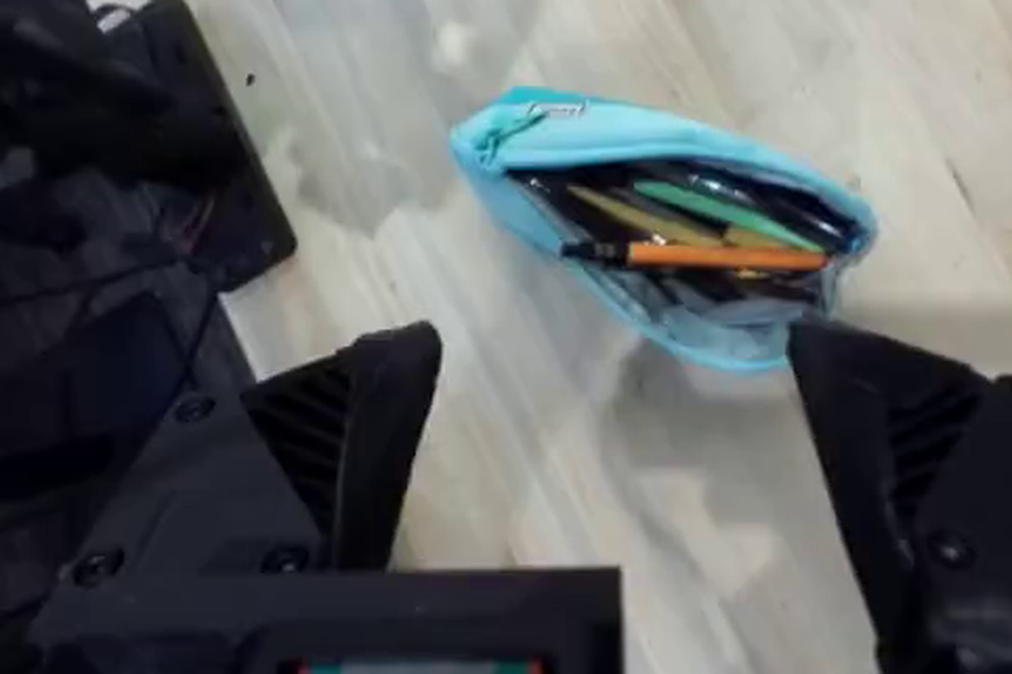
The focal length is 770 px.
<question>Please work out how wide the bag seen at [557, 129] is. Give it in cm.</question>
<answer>It measures about 9.8 centimetres.</answer>
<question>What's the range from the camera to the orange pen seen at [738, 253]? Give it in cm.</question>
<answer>The orange pen seen at [738, 253] sits about 39.1 centimetres away.</answer>
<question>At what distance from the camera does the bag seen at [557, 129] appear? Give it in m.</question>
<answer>It's about 0.385 metres away.</answer>
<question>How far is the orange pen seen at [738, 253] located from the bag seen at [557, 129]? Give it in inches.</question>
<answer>About 4.4 inches.</answer>
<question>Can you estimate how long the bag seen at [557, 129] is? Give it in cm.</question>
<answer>Roughly 20.7 centimetres at its longest.</answer>
